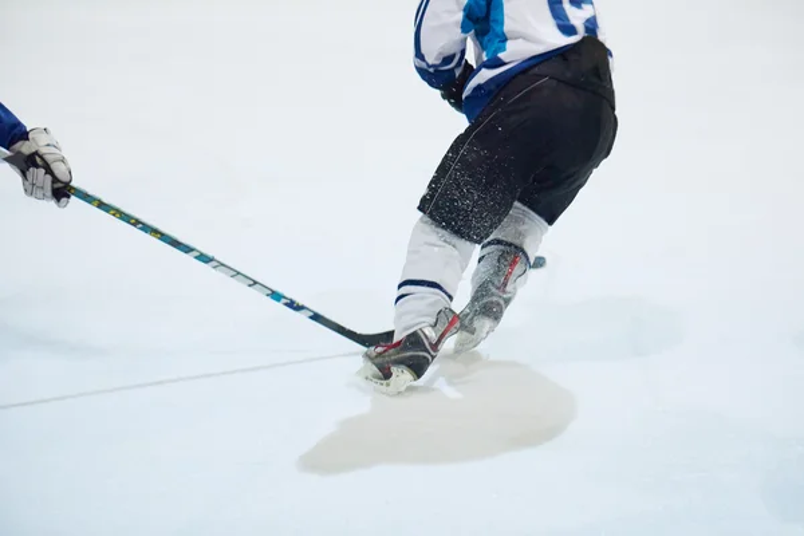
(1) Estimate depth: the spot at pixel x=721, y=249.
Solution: 5.14 m
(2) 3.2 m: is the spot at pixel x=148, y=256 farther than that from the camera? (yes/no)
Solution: yes
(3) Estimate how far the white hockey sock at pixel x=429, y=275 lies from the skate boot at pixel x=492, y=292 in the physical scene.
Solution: 0.40 m
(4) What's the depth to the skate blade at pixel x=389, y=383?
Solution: 4.07 m
